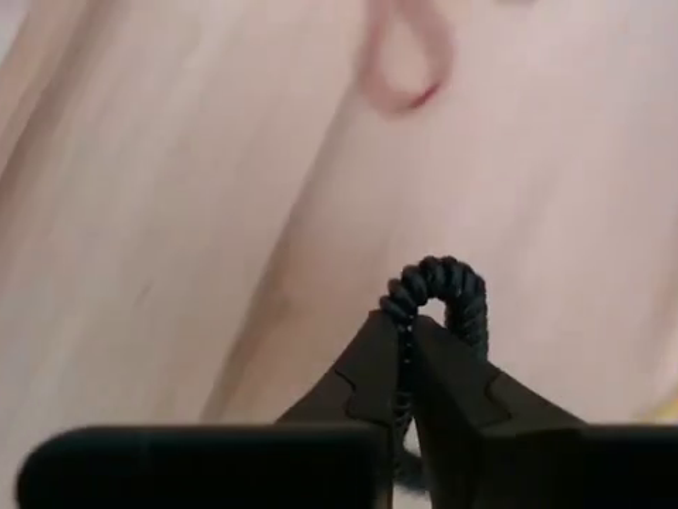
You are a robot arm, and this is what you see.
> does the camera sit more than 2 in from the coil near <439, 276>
Yes.
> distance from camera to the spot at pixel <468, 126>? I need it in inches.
Maybe 6 in.
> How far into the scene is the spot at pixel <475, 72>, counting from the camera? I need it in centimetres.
I'd estimate 15 cm.
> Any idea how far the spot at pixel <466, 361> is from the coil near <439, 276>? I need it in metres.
That's roughly 0.03 m.
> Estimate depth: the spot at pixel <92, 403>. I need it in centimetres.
Maybe 13 cm.
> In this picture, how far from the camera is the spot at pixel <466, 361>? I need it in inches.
Somewhere near 3 in.
